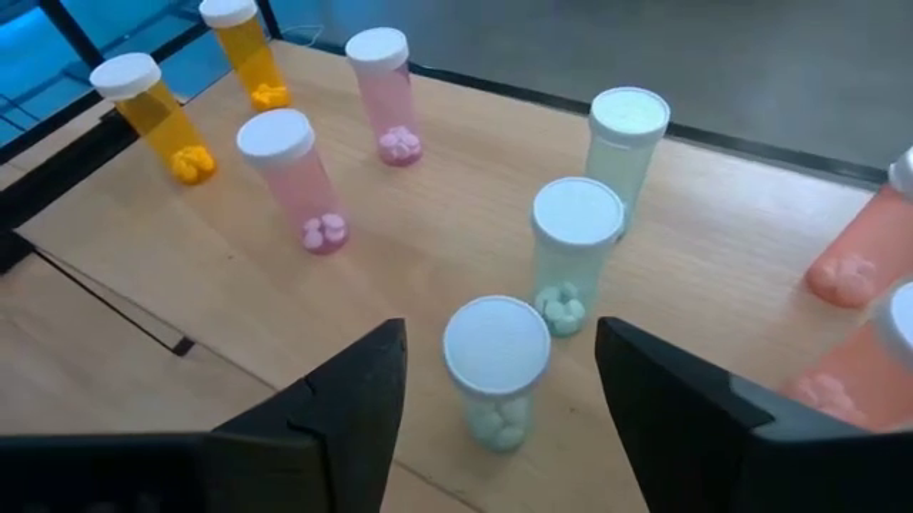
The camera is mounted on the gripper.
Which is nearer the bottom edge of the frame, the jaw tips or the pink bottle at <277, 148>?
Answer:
The jaw tips.
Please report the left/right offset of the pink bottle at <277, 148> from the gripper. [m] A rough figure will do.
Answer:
Left by 0.08 m.
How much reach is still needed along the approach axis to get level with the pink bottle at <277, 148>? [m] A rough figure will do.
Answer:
0.07 m.
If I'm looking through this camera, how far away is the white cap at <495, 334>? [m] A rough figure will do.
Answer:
0.11 m.
